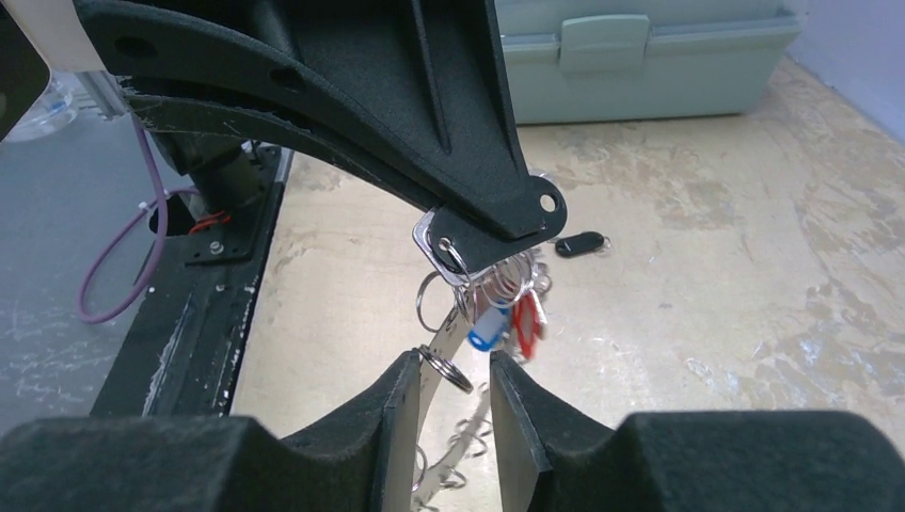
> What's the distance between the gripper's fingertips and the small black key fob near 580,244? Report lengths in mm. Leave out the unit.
324
